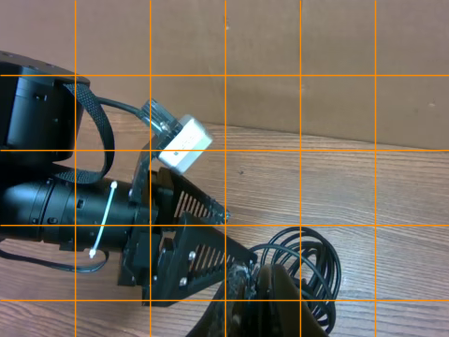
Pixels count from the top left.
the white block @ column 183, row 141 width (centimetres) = 2
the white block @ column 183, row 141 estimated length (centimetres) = 4
